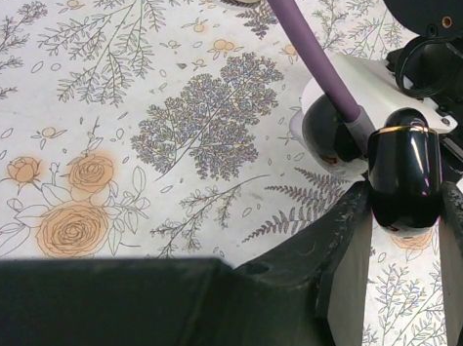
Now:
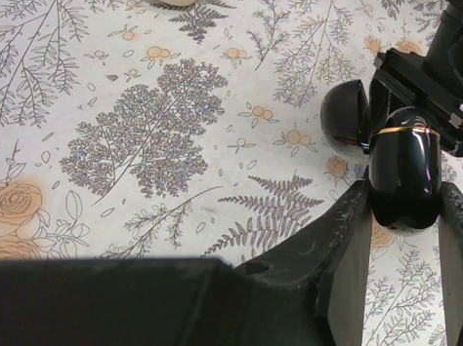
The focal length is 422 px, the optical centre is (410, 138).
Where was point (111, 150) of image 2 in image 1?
[175, 132]
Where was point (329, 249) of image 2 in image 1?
on the gripper
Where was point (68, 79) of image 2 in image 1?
[145, 65]
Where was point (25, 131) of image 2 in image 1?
[105, 109]
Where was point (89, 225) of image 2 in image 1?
[150, 199]
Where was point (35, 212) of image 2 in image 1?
[107, 183]
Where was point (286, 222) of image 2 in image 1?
hidden
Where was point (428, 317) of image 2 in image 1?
hidden
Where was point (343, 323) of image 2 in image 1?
on the gripper
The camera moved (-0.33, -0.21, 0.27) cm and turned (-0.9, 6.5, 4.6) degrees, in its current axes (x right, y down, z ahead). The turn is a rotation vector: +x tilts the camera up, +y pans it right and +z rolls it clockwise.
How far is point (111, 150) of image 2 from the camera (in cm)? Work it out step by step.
Match in image 1: (175, 132)
Lens distortion: small
Corrected for the turn = (175, 132) rotated by (0.9, -6.5, -4.6) degrees = (108, 147)
Shift in x = 108 - 111 = -3 px, too small to triangulate
Depth by eye: about 30.0 cm
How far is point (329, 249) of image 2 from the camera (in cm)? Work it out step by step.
Match in image 1: it moves with the camera, so can't triangulate
Depth by eye: about 8.4 cm
